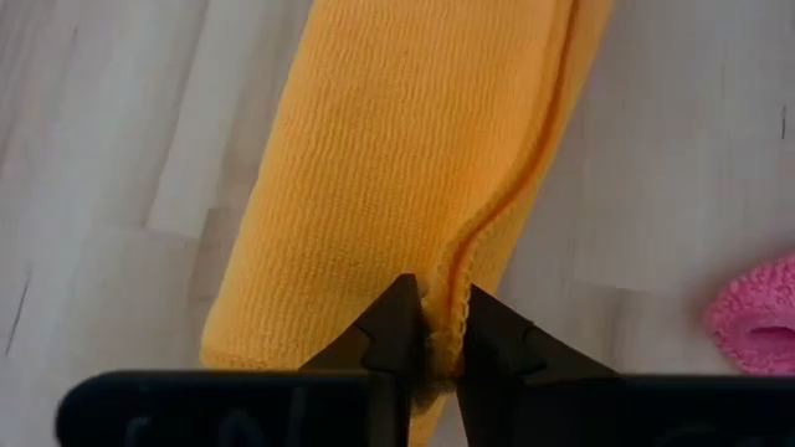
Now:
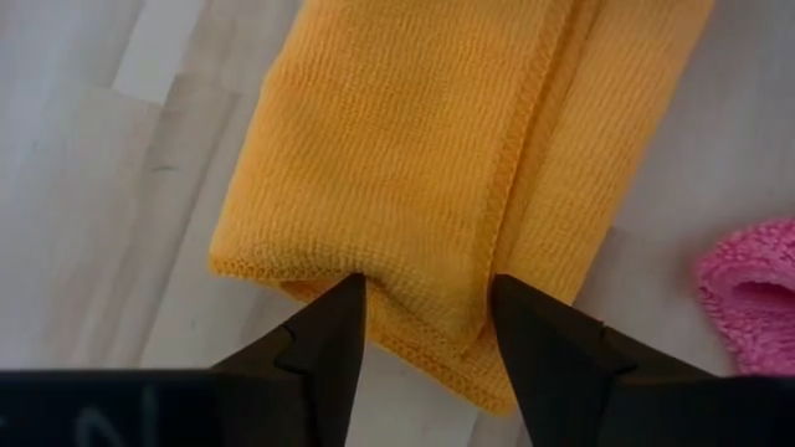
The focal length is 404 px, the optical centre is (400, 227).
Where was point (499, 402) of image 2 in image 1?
out of view
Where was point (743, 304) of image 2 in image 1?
[756, 344]
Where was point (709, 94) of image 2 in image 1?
[680, 168]
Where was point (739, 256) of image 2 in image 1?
[744, 305]
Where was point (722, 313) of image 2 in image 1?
[738, 353]
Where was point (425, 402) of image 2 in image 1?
out of view
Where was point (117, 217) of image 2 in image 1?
[164, 354]
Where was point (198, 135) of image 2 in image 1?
hidden
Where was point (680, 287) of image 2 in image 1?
[696, 335]
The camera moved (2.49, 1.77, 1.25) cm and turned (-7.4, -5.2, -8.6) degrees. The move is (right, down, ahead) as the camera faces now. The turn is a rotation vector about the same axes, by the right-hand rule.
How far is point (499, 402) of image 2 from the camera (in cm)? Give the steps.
In image 1: out of view, so can't triangulate
Estimated depth ~ 11.9 cm
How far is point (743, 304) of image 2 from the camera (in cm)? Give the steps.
In image 1: (756, 344)
Lens distortion: small
With the camera's turn undone = (756, 344) rotated by (7.4, 5.2, 8.6) degrees = (791, 353)
Parallax in y = 353 - 304 = 49 px
Pixels from centre = 353 - 227 = 126 px
Depth = (focal length * move down - pixels from centre * move ahead) / parallax = (404 * 1.77 - 126 * 1.25) / 49 = (715.08 - 157.5) / 49 = 557.58 / 49 = 11.4 cm
